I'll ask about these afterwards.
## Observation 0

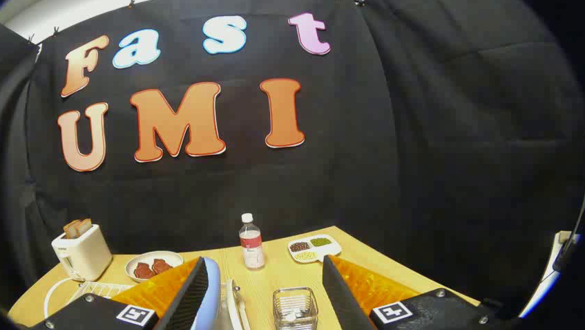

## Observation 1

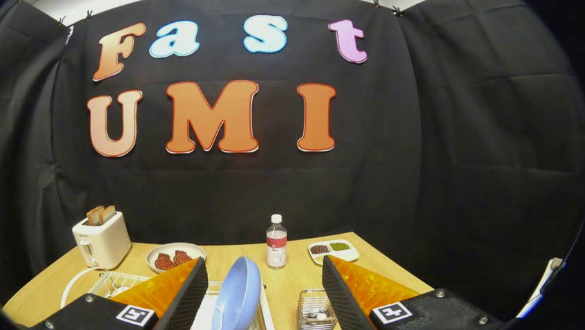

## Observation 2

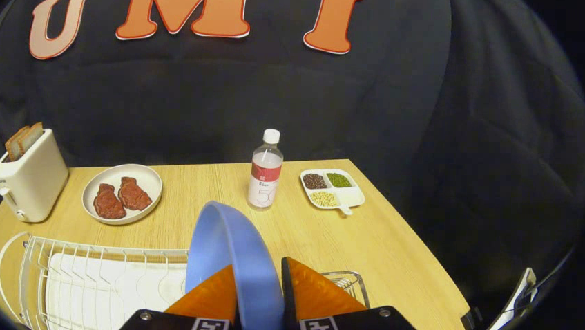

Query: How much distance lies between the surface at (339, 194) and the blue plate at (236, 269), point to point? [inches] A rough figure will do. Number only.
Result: 18
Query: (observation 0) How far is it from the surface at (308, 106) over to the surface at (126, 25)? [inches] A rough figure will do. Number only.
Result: 37
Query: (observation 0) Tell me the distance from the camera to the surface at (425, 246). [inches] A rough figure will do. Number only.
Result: 32
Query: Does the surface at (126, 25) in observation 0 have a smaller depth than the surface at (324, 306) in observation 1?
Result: No
